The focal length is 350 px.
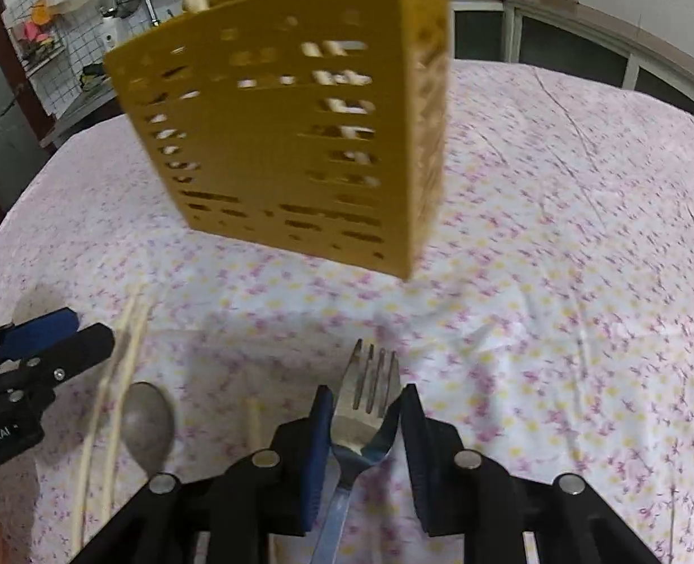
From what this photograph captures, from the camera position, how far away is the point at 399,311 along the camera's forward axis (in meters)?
0.154

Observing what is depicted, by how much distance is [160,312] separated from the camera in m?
0.174

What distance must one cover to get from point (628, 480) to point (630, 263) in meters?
0.118

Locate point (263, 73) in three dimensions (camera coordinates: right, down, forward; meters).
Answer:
(-0.030, -0.073, 0.103)

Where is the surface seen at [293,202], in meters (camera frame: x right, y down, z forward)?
(-0.024, -0.036, 0.154)

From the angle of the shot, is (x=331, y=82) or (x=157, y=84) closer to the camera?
(x=331, y=82)

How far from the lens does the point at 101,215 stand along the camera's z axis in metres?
0.245

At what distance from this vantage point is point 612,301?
0.137m

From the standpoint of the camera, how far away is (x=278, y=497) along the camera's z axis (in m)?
0.063

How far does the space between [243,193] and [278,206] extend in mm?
21

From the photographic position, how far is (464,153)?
0.713 ft

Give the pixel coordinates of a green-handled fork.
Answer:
(357,440)

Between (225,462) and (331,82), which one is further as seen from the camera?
(225,462)

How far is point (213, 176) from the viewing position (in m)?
0.161

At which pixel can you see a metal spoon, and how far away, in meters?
(146, 430), 0.131 meters

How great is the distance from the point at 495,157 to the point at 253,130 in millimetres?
164

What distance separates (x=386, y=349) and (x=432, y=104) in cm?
10.2

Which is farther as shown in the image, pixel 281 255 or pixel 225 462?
pixel 281 255

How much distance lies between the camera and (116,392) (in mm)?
148
